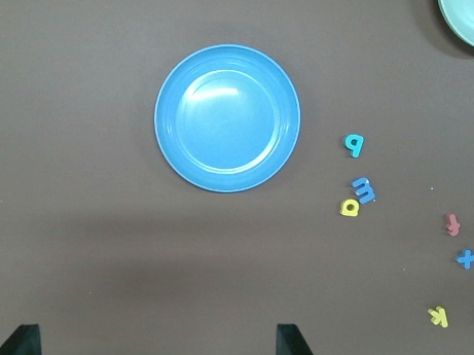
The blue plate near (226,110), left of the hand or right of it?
Right
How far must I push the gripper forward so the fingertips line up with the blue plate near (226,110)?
400 millimeters
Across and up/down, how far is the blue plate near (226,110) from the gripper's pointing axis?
Right: 67 millimeters, up: 127 millimeters
